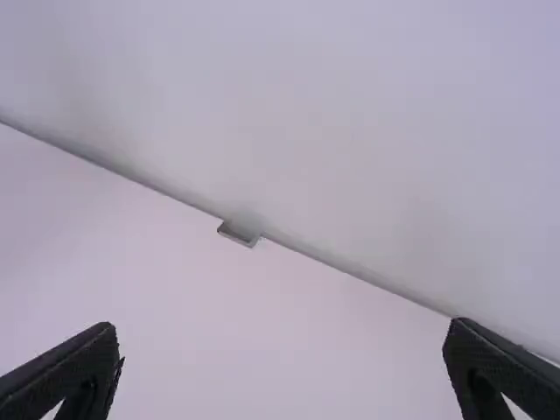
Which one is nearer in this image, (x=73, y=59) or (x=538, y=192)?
(x=538, y=192)

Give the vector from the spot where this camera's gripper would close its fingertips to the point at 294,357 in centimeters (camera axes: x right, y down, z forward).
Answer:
(1.5, 13.8, 31.8)

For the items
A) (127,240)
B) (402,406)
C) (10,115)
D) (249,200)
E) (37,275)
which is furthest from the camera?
(10,115)

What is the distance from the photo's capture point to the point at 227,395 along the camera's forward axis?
367mm

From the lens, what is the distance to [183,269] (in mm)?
475

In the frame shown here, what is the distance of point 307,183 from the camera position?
1.598 feet

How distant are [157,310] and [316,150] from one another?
0.286 metres

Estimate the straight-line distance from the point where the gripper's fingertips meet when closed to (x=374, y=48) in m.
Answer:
0.348

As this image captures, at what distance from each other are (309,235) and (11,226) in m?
0.425

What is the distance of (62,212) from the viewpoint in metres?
0.508

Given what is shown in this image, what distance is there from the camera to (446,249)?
46.4cm

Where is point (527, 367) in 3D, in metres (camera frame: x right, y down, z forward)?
(0.047, 0.029, 0.065)

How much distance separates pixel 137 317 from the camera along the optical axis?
0.412 meters

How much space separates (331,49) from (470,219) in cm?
26.6

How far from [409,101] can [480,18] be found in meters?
0.094

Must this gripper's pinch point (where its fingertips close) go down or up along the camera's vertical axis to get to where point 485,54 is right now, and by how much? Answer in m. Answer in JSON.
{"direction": "up", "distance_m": 0.187}

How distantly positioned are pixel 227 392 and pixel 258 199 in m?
0.277

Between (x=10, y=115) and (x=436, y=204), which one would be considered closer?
(x=436, y=204)

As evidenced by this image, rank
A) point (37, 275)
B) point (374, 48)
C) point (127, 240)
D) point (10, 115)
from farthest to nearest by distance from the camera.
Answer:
point (10, 115) → point (127, 240) → point (37, 275) → point (374, 48)

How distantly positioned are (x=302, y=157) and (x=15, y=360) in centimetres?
39.7

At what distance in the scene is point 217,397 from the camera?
0.363 metres

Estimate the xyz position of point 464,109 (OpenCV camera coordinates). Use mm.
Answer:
(192, -110, 358)

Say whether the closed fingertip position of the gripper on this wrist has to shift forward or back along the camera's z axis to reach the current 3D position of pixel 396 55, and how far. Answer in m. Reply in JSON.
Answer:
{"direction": "forward", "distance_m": 0.258}

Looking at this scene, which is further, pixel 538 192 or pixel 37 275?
pixel 37 275

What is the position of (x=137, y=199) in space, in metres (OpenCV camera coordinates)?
(-0.233, -0.023, 0.557)

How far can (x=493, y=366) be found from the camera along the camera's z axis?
73 millimetres

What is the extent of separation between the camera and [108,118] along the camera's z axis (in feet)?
1.846
